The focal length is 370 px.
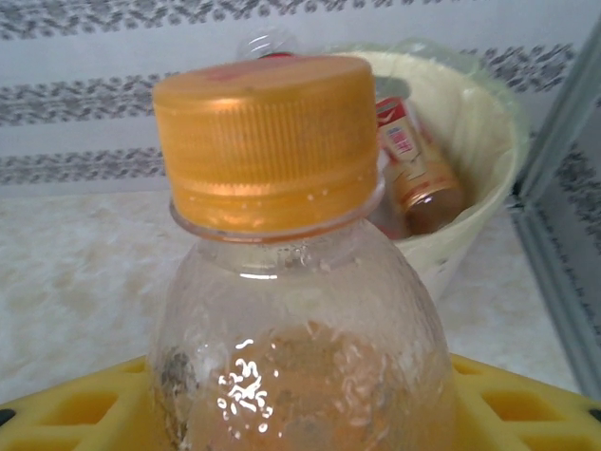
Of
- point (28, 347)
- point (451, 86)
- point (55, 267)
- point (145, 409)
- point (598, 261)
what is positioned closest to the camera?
point (145, 409)

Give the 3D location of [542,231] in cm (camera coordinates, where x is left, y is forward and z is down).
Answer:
(-41.4, 63.3, 1.0)

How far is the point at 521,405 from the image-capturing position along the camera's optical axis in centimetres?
7.1

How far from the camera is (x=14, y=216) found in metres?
0.73

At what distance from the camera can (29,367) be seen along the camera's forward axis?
1.756 ft

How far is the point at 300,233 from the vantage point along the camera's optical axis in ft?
0.23

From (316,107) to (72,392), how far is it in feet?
0.23

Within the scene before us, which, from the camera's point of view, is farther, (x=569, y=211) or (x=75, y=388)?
(x=569, y=211)

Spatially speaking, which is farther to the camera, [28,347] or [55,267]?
[55,267]

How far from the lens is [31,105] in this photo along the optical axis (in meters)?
0.59

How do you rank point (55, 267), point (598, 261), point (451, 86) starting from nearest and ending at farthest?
point (451, 86), point (598, 261), point (55, 267)

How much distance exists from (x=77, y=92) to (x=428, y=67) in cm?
51.6

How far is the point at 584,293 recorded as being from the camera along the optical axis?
548 millimetres

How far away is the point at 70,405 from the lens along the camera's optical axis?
69 mm

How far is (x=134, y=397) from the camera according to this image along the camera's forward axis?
68 millimetres

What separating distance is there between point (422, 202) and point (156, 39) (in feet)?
1.38

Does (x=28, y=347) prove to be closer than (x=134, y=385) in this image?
No

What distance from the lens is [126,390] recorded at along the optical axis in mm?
70

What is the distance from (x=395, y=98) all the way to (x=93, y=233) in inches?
22.85

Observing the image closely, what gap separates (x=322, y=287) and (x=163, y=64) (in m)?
0.56

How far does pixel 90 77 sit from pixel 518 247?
2.310 feet

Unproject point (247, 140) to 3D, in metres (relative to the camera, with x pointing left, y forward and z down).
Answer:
(0.009, 0.062, -0.014)

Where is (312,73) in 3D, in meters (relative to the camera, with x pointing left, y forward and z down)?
(-0.002, 0.067, -0.027)
